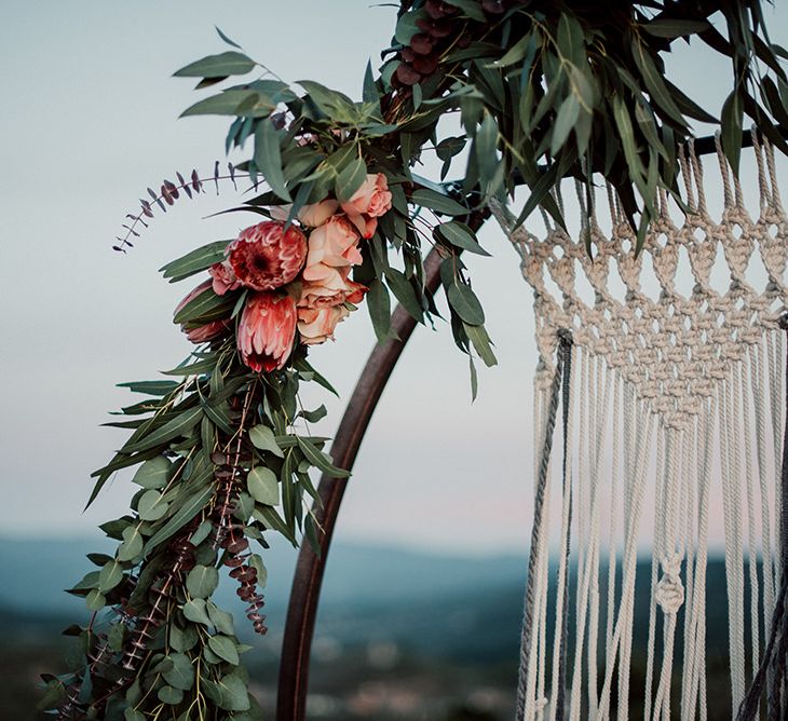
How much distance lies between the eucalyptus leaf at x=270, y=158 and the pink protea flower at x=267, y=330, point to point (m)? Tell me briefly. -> Estimated: 0.21 metres.
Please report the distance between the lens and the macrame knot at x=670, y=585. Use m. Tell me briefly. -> The camera is 1.49 metres from the macrame knot at x=670, y=585.
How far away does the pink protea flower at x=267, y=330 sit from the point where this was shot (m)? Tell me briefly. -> It's about 1.42 metres away.
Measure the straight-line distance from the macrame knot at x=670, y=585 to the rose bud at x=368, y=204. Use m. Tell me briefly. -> roughly 0.54 metres
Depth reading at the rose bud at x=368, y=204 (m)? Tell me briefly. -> Estimated at 1.41 metres.
